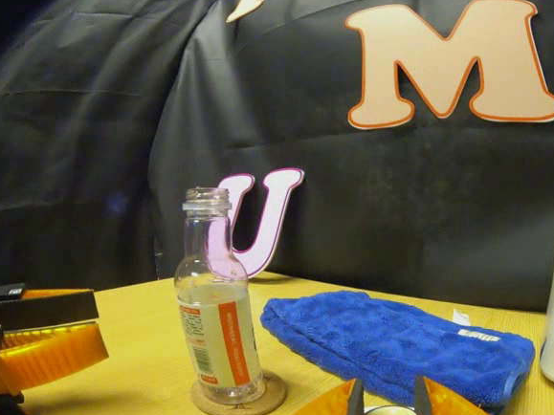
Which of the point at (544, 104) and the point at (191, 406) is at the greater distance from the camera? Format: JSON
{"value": "point at (544, 104)"}

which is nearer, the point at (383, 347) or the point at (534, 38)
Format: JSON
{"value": "point at (383, 347)"}

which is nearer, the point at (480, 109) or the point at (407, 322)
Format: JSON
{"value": "point at (407, 322)"}

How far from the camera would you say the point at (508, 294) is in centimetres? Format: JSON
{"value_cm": 38.9}

